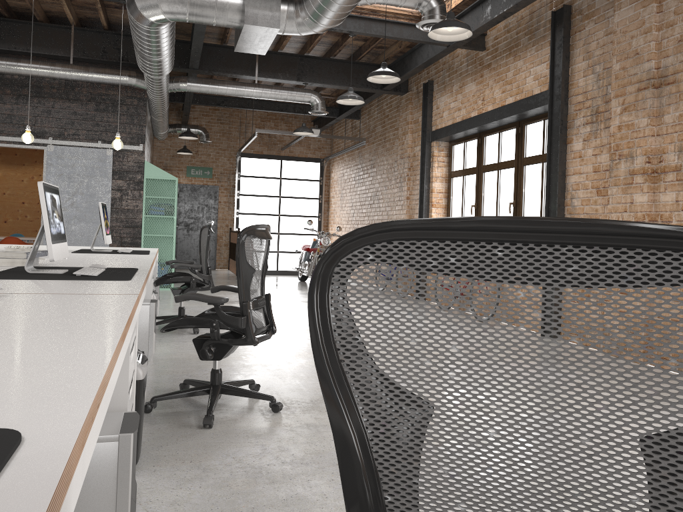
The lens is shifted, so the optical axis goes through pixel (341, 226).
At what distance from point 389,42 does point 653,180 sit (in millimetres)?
5708

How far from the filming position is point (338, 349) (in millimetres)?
809

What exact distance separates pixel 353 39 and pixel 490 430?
7.75m

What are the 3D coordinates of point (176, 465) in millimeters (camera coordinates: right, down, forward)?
(-727, 1056, 2601)

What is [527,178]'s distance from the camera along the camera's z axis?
7.40m

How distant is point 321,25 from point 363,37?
4.20 metres

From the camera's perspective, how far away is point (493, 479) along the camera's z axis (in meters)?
0.74

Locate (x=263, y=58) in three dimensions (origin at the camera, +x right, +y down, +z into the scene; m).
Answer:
(-1.30, -2.80, 9.85)

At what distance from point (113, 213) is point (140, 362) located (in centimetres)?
735

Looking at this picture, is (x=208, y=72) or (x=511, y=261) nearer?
(x=511, y=261)

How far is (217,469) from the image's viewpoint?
101 inches

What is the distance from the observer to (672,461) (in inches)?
25.6

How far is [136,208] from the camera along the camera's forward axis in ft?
31.2

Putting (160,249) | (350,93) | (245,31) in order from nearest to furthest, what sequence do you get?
(245,31), (350,93), (160,249)

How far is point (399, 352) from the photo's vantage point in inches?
31.1

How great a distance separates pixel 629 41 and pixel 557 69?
1023mm

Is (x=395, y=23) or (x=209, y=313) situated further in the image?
(x=395, y=23)

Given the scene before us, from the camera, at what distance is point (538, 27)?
684 cm

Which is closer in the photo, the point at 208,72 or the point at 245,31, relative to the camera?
the point at 245,31

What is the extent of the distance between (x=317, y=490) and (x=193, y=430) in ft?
3.08

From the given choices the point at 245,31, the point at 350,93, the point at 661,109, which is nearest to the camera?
the point at 661,109

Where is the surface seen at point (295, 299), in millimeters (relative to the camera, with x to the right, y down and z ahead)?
(-695, 1120, 8990)

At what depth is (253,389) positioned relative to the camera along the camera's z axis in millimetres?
3800
